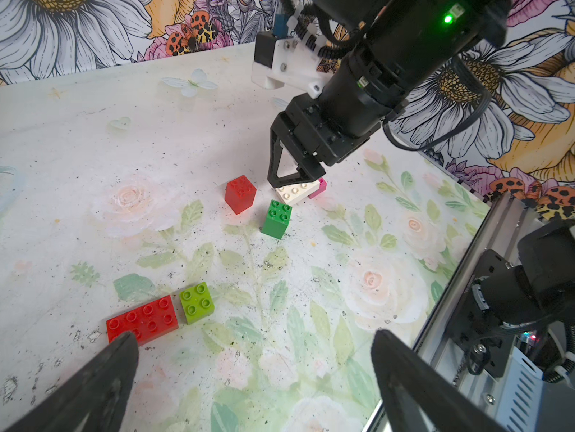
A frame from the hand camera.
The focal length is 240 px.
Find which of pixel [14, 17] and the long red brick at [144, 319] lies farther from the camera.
pixel [14, 17]
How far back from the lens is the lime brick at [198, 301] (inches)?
10.1 in
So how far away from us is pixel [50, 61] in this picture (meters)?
0.401 m
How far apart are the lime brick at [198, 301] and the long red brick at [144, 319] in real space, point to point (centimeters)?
5.4 cm
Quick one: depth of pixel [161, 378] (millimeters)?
228 mm
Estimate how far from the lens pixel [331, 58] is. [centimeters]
22.5 cm
